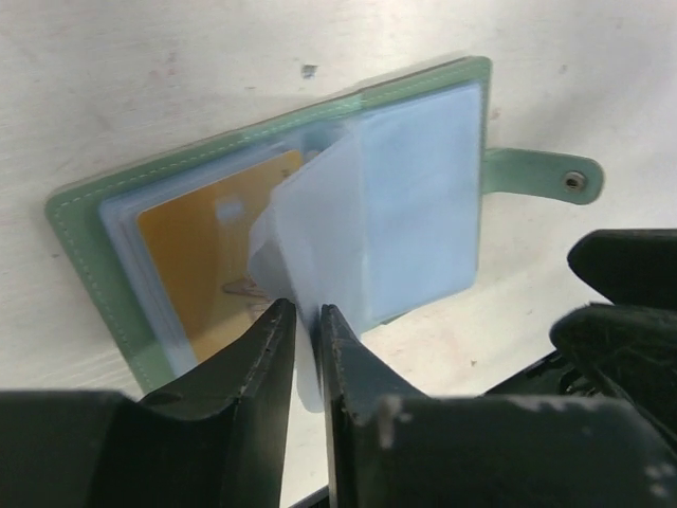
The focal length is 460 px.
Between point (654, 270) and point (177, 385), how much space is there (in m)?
0.132

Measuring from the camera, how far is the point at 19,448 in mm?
29

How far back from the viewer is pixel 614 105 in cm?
24.5

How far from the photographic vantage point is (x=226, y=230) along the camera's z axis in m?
0.142

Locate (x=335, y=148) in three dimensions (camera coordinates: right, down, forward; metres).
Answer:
(-0.001, -0.035, 0.155)

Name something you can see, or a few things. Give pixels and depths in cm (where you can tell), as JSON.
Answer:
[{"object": "grey-green card holder", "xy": [88, 227], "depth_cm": 12.7}, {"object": "clear sleeve page", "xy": [321, 212]}, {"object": "tan-gold card", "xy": [198, 249], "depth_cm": 14.0}]

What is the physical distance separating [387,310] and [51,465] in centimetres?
18.0

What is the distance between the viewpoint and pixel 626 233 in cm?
13.3

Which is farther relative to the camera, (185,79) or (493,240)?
(493,240)

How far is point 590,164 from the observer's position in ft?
0.609

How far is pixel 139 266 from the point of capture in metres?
0.137

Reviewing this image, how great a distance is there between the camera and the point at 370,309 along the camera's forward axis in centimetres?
19.7

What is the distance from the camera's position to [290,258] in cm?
14.0

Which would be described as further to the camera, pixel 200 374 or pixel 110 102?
pixel 110 102

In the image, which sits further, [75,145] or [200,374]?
[75,145]

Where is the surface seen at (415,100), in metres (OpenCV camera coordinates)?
(0.028, -0.056, 0.167)

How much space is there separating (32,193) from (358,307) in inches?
4.73

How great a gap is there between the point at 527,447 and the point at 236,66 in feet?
0.421
